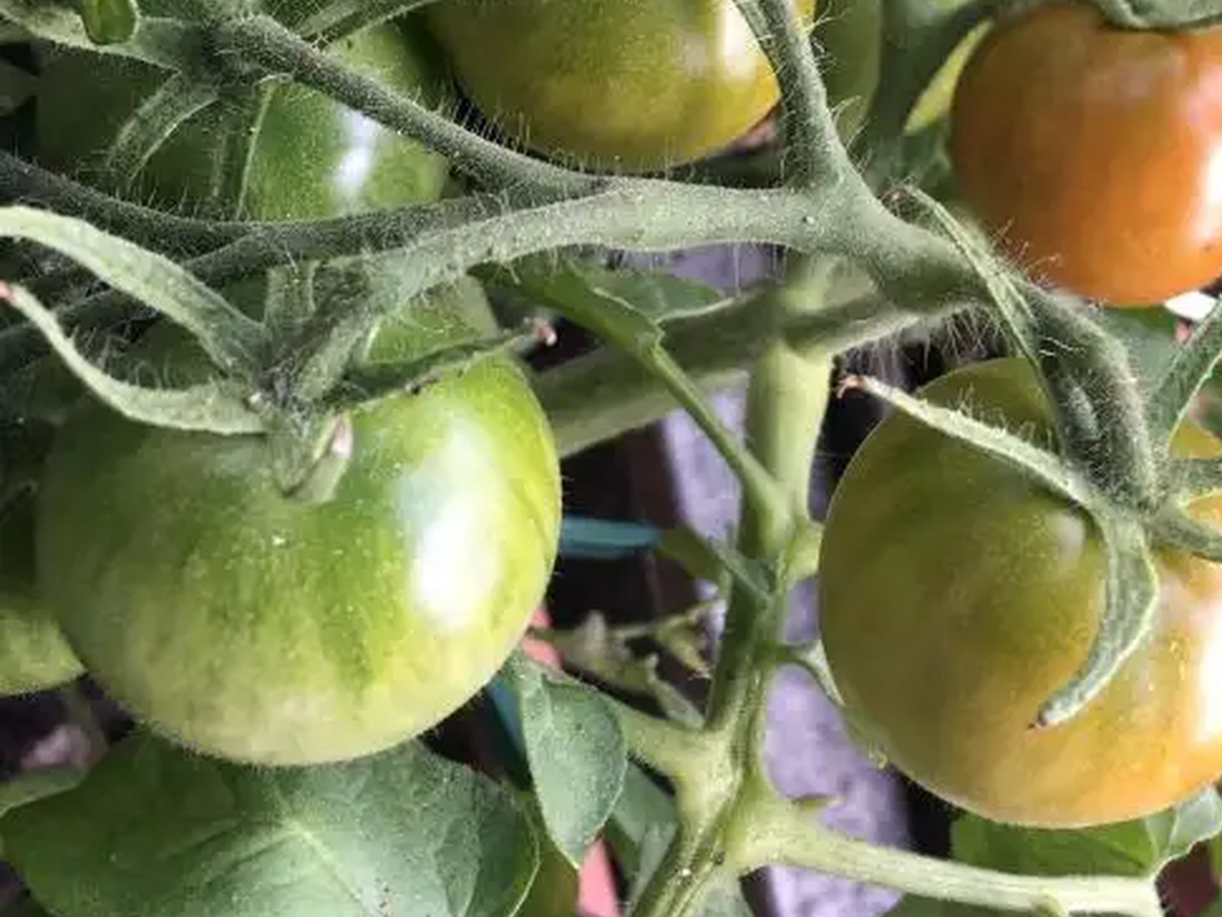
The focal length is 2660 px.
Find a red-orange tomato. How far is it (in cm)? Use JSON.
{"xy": [1119, 152], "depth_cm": 31.4}
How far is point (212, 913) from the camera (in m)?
0.283
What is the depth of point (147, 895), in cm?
28.3
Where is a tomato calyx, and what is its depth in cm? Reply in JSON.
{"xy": [1137, 447], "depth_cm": 26.6}
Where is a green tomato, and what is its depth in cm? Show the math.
Pixel: (306, 568)
Opposite edges: (64, 623), (558, 502)
Apparent size = √((558 − 64)² + (623 − 502)²) = 509 px
Real size ≈ 4.8 cm
Depth = focal length × real size / apparent size = 2660 × 4.8 / 509 = 25.1 cm
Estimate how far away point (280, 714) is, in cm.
25.2
